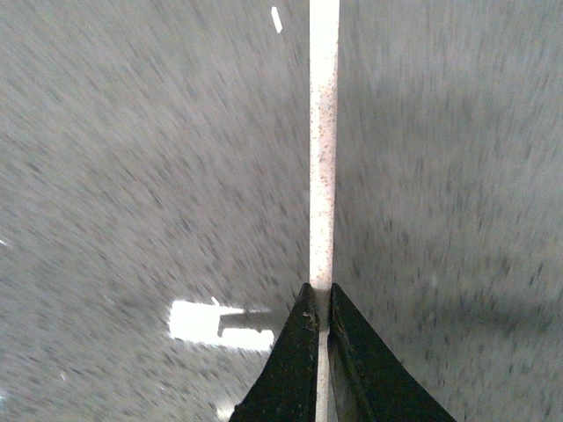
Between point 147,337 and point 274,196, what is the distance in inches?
3.21

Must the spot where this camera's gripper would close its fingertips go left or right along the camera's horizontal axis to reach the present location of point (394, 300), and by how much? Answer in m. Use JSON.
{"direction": "right", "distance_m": 0.039}

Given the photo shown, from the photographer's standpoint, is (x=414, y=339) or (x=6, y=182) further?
(x=6, y=182)

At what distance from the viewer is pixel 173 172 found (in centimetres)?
15.8

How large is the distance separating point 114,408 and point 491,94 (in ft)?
0.702

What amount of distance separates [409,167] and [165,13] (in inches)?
5.43

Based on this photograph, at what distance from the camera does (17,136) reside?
166 mm

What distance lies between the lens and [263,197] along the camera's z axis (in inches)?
6.05

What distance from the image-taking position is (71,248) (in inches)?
6.16

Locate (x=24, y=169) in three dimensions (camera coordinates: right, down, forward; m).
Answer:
(-0.121, -0.022, 0.163)

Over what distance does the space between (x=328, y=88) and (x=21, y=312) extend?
0.162 metres

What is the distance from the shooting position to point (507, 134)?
0.499 feet

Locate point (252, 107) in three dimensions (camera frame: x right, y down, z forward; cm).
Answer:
(-1.3, -4.9, 15.9)

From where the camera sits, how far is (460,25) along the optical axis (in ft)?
0.526

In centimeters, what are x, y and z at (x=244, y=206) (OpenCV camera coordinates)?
(-1.6, -0.4, 15.4)

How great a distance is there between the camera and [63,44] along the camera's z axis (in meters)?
0.172

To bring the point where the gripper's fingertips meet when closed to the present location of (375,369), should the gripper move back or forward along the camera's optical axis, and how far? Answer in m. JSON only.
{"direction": "back", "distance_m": 0.033}

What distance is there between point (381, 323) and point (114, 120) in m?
0.151

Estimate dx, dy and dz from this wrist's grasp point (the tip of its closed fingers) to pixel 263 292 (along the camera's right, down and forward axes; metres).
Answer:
(-0.016, 0.010, 0.048)

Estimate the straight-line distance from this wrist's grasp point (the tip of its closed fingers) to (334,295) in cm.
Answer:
1.2

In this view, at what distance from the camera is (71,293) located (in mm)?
154

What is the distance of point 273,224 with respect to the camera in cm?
15.1

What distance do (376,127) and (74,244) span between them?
0.146 m
